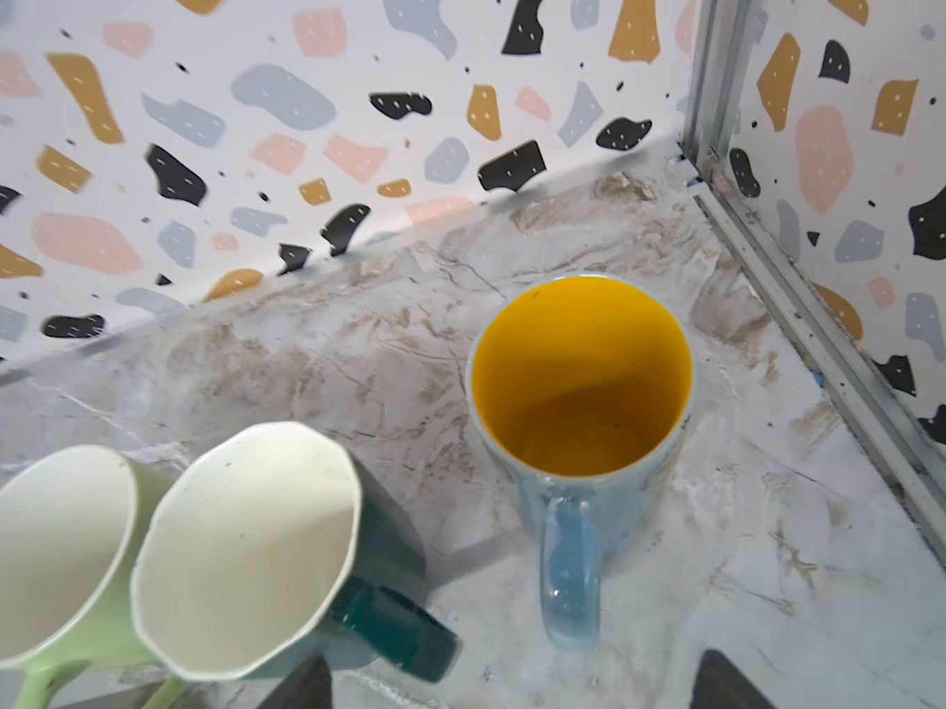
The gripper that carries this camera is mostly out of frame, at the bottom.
the handle at [409, 638] left-right offset relative to the gripper - left: 35 millimeters
the mug at [549, 344] left-right offset relative to the gripper - right: 14 millimeters
wrist image vertical delta from the gripper axis to the mug at [549, 344] - up: 16 millimeters
